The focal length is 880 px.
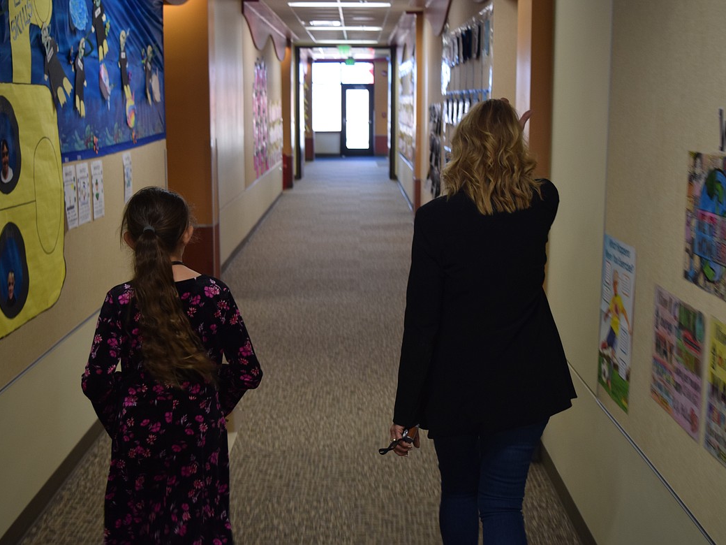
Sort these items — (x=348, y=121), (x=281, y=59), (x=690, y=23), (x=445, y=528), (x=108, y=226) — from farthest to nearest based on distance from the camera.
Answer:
(x=348, y=121) > (x=281, y=59) > (x=108, y=226) > (x=445, y=528) > (x=690, y=23)

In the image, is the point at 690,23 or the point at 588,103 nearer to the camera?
the point at 690,23

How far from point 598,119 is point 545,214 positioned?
0.85 meters

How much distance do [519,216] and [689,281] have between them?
16.6 inches

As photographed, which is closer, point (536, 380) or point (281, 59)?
point (536, 380)

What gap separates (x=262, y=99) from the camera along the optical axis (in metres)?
12.2

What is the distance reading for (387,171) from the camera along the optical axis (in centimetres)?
2067

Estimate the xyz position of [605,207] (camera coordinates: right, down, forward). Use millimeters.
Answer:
(773, -206, 2797)

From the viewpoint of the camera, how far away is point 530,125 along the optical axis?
365 centimetres

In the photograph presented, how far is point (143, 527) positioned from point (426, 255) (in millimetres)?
970

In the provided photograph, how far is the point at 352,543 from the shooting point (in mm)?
3108

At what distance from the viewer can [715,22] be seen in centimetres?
187

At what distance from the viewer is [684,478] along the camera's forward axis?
207 centimetres

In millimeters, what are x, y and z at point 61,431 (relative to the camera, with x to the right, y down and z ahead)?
(-1227, 645, 3577)

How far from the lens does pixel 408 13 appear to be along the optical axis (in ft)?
38.8

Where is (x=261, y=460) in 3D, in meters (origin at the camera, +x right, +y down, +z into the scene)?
(-0.45, 0.83, 3.88)

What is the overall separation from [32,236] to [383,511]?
166 cm

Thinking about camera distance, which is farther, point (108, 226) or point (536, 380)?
point (108, 226)

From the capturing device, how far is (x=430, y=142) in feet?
33.2

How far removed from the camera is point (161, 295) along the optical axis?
204 centimetres

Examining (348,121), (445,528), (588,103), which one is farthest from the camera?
(348,121)

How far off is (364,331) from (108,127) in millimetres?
2421

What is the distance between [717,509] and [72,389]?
2775 mm
